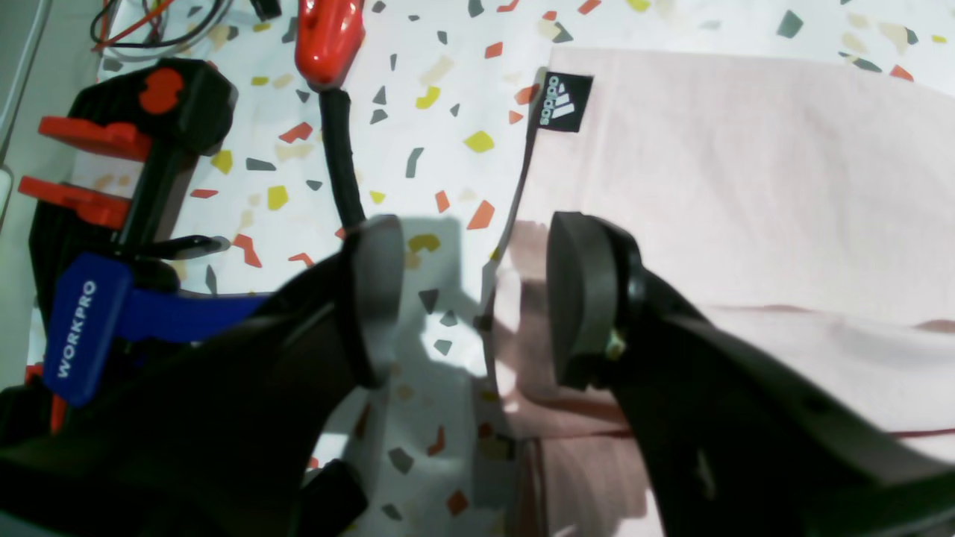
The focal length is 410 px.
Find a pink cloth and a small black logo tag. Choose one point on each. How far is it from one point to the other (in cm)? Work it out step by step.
Pink cloth: pixel (767, 165), depth: about 15.0 cm
Small black logo tag: pixel (565, 86), depth: about 16.2 cm
Difference in the image plane: about 8.1 cm
Depth difference = 16.2 - 15.0 = 1.2 cm
Distance = sqrt(difference in the image plane^2 + depth difference^2) = sqrt(8.1^2 + 1.2^2) = 8.2 cm
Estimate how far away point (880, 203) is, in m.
0.14
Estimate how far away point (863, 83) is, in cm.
14.9
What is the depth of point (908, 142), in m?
0.14
